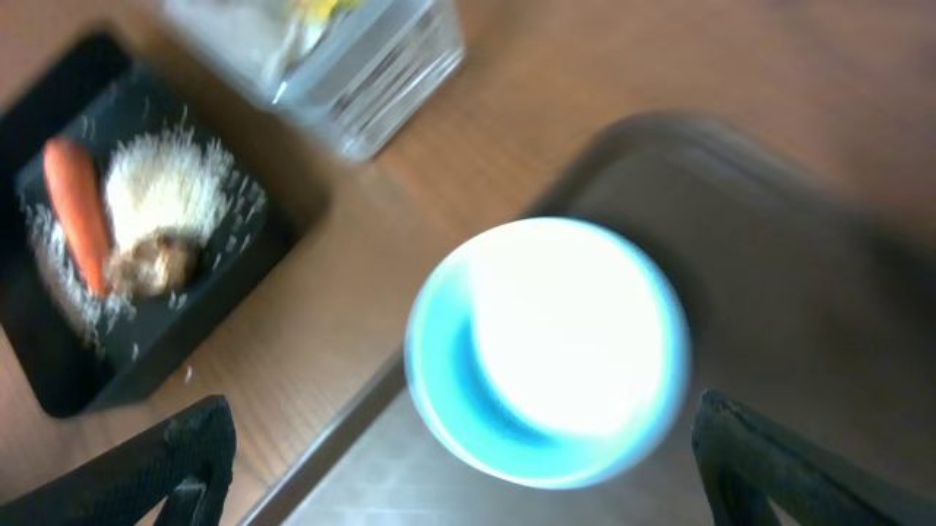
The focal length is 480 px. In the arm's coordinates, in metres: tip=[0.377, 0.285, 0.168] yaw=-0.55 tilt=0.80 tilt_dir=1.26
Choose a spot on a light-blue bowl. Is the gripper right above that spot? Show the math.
Light-blue bowl: at (544, 459)
Spot straight below the gripper: (539, 432)
Offset right in the picture ≈ 0.004 m
Offset up in the picture ≈ -0.012 m
Picture right, in the arm's axes = (cos(yaw), sin(yaw)) = (cos(-0.55), sin(-0.55)) = (0.853, -0.523)
Picture up, in the arm's axes = (-sin(yaw), cos(yaw)) = (0.523, 0.853)
Move = offset right · picture right + offset up · picture up = 0.004 · (0.853, -0.523) + (-0.012) · (0.523, 0.853) = (-0.003, -0.012) m
Goal = tip + move = (0.377, 0.285) + (-0.003, -0.012) = (0.374, 0.273) m
Length of the move = √((-0.003)² + (-0.012)²) = 0.012 m
Lined up (within 0.02 m)? 0.012 < 0.02, so yes
